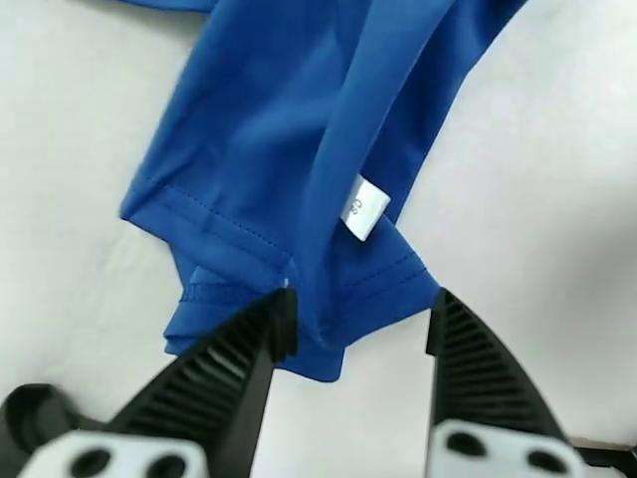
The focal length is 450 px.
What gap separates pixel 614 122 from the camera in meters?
0.170

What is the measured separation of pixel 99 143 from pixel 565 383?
0.765ft

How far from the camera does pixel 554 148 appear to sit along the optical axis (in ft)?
0.575

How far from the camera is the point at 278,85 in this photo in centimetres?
16.8

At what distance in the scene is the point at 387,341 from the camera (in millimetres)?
209

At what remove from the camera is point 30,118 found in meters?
0.183

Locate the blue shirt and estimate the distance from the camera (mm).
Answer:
[298,149], 172 mm

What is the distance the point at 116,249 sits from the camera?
201mm

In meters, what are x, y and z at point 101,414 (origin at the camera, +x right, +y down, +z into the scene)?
(-0.112, 0.091, 0.234)

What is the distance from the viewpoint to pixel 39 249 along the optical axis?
20.3 cm

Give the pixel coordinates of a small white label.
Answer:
[366,207]

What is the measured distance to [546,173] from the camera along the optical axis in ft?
0.586

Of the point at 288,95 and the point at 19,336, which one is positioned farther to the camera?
the point at 19,336

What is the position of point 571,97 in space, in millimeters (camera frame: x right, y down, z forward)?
(95, -53, 169)

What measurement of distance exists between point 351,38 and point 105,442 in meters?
0.143

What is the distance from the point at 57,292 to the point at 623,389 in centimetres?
26.8

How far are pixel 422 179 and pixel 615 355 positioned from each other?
12.2 cm

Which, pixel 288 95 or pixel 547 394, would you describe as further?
pixel 547 394
